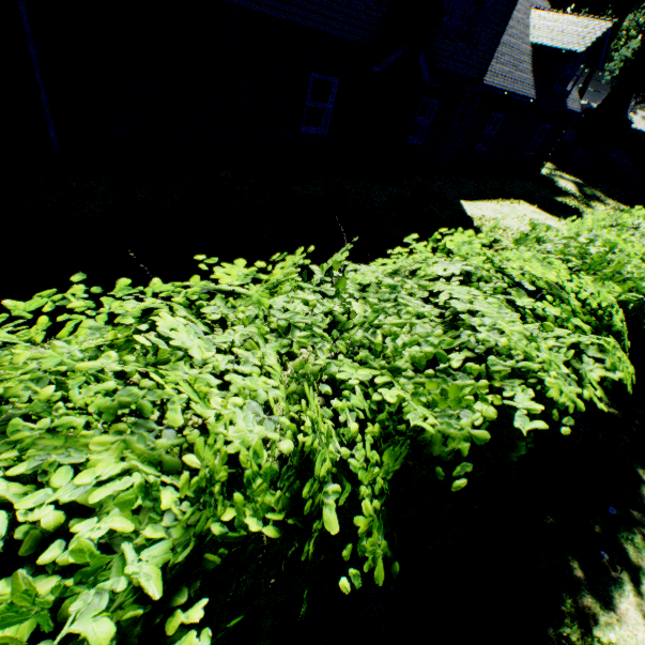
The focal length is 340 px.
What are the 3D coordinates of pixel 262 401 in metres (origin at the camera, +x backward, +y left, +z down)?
(-1.81, 0.31, 0.42)

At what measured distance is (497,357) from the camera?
2.36 m

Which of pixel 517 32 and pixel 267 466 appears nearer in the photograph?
pixel 267 466

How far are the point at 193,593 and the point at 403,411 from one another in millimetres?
1300

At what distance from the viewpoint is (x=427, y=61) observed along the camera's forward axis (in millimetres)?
10814

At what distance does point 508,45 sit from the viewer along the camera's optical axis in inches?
609

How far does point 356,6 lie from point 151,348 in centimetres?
1145

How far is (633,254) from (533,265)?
4.22 meters

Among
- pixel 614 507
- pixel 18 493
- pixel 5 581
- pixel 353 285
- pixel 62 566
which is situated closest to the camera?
pixel 5 581

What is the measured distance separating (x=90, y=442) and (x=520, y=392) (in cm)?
235

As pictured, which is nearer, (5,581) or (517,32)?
(5,581)

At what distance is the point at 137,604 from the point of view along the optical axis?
4.14 feet

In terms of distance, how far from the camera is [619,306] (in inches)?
158

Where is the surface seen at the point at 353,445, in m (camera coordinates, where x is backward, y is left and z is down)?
(-2.17, -0.20, 0.78)

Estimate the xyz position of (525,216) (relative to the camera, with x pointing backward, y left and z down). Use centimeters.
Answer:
(-1364, -815, -423)

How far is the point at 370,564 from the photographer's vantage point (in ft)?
5.03

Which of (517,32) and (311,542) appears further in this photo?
(517,32)

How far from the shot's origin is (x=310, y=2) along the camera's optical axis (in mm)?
8692

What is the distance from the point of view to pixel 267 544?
5.61 ft

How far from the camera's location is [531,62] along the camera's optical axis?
54.3 feet

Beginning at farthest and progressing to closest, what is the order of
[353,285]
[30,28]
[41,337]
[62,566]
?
[30,28] → [353,285] → [41,337] → [62,566]

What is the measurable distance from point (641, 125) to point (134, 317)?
255ft

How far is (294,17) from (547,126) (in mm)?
16618
